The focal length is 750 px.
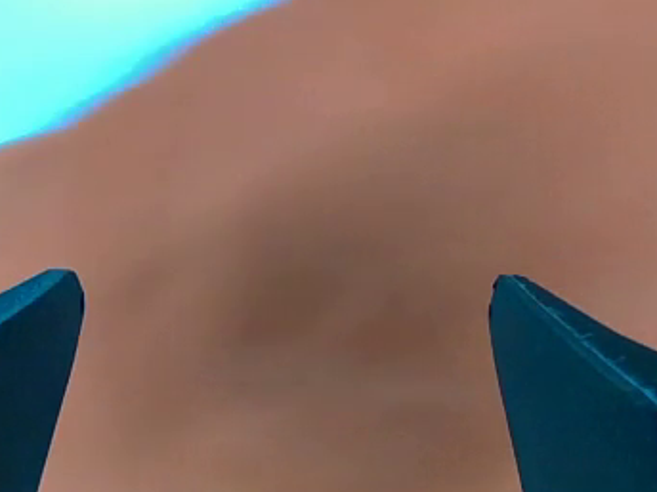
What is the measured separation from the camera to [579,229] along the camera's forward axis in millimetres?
250

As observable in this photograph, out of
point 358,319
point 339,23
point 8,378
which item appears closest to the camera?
point 8,378

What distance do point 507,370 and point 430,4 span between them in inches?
5.16

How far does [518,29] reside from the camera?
230 mm

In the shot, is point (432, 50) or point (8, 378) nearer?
point (8, 378)

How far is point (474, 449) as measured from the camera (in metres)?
0.273

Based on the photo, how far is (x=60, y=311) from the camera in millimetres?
138

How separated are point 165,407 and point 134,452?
0.022 m

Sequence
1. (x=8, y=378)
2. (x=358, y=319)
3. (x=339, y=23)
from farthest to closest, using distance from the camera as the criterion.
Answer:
(x=358, y=319) > (x=339, y=23) > (x=8, y=378)

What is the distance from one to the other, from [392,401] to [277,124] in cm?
10.5

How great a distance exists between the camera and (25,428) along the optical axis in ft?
0.403

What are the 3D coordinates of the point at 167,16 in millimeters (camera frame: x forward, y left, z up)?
(227, 50, 71)

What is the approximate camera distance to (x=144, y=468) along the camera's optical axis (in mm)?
273

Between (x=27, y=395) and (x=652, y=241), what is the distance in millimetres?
205

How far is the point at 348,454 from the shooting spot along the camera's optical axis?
0.895 ft

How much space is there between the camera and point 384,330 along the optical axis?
259 mm

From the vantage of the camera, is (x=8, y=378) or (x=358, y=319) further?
(x=358, y=319)

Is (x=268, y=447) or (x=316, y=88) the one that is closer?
(x=316, y=88)

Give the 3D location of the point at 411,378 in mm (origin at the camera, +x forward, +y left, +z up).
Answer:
(264, -29, -46)

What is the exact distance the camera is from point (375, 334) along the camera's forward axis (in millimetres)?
260

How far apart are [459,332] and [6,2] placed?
18.1 cm

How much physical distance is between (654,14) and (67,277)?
19.0 centimetres

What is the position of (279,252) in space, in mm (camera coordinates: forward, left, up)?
(250, 16, -2)
